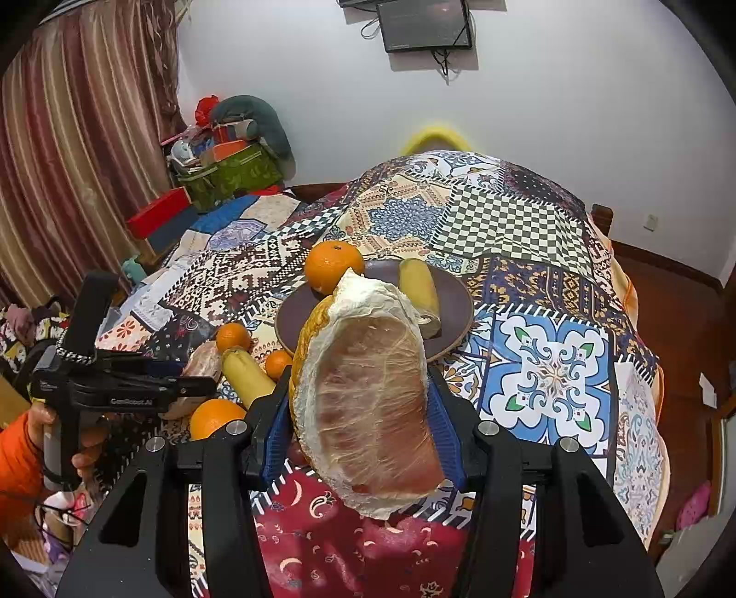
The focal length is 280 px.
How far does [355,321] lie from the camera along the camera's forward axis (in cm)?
9.7

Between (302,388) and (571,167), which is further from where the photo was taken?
(571,167)

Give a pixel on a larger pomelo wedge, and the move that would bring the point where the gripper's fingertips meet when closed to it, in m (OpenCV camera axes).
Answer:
(368,400), offset (0.002, -0.002, -0.032)

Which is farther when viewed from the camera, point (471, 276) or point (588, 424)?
point (471, 276)

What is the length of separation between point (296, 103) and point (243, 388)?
5.428ft

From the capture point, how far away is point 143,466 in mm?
51

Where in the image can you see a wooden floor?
(667,304)

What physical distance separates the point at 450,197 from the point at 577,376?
0.379 metres

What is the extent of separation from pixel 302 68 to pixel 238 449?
5.625 feet

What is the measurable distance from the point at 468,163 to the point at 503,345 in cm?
46.0

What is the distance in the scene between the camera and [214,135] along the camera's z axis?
4.402ft

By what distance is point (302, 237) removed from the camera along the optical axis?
43.7 cm

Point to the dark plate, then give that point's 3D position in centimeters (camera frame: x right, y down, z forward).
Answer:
(453,336), at (7.8, 2.6, 22.6)

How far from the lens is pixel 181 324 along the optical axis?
0.307m

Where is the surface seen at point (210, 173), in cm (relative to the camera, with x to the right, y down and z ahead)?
(-84.5, -74.4, 133.0)

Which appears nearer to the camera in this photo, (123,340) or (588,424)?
(588,424)

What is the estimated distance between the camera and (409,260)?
31.2 cm

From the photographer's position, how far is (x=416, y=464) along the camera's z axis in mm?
102

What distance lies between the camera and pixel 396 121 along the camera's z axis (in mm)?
1205

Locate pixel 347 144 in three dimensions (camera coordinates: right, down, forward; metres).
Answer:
(-0.065, -0.889, 1.397)
